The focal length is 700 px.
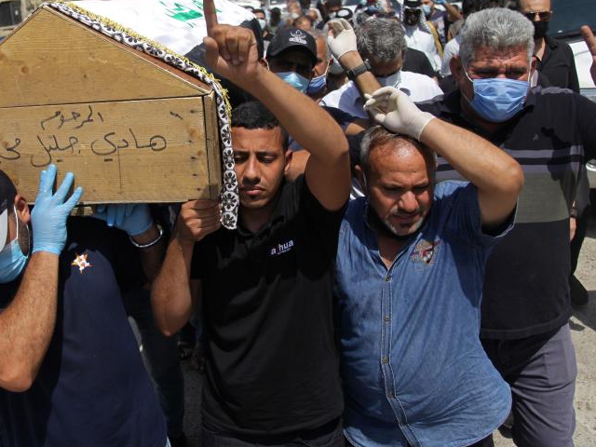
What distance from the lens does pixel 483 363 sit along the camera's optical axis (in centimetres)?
242

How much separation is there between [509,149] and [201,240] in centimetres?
123

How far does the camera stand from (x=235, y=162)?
7.37 feet

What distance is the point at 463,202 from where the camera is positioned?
7.53ft

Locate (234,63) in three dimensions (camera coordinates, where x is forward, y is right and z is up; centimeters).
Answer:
(185, -17, 42)

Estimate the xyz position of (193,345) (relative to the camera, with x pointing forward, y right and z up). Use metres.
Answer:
(4.78, -0.72, -0.83)

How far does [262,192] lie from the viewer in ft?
7.38

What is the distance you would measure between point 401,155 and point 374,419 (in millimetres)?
920

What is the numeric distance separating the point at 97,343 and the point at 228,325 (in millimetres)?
432

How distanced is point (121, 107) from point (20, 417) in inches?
40.3

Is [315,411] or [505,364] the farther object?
[505,364]

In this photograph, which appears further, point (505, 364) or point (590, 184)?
point (590, 184)

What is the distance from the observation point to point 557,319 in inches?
108

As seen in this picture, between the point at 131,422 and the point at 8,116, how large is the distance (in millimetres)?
1030

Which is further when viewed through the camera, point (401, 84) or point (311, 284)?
point (401, 84)

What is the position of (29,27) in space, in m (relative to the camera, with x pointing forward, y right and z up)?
(1.90, -0.75, 0.55)

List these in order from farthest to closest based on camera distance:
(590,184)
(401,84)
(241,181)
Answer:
1. (590,184)
2. (401,84)
3. (241,181)

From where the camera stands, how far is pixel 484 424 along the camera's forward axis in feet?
7.78

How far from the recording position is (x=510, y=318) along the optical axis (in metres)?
2.72

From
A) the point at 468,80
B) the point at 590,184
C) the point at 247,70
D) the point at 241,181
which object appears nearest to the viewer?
the point at 247,70

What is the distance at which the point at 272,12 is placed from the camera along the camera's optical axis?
55.2 feet

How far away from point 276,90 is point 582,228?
3463 mm

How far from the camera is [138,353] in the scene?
7.59 feet
